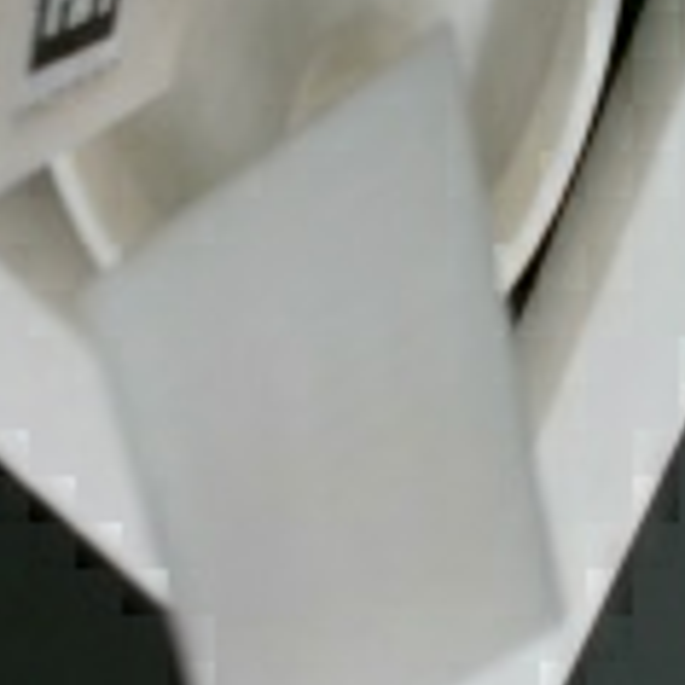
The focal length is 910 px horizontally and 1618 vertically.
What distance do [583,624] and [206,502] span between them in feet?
0.318

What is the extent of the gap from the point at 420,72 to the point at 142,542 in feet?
0.344

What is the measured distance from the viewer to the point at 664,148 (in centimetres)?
14.5

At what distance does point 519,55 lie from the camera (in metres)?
0.164

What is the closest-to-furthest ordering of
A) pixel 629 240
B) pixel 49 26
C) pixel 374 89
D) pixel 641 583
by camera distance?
1. pixel 374 89
2. pixel 49 26
3. pixel 629 240
4. pixel 641 583

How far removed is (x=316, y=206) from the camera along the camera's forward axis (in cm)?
8.0

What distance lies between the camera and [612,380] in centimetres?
15.3

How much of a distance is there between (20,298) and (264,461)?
8.8cm

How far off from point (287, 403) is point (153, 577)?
91 mm

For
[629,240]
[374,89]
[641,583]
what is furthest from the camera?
[641,583]

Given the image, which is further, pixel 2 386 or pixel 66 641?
pixel 66 641

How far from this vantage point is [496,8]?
0.163 meters

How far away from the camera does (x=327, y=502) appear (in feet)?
0.282

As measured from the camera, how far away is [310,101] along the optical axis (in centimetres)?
16.7

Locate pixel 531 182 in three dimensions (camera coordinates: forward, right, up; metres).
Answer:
(0.164, 0.034, 0.016)

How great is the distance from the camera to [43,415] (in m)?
0.162

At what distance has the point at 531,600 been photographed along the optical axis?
0.287 feet

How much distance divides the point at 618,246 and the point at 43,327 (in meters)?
0.097

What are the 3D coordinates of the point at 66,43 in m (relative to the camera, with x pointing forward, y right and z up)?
(0.121, -0.037, 0.022)

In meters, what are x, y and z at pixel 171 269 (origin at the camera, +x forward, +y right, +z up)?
(0.082, -0.015, 0.004)

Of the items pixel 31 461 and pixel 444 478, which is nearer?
pixel 444 478

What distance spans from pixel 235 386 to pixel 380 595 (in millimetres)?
18

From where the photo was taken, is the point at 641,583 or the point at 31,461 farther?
the point at 641,583
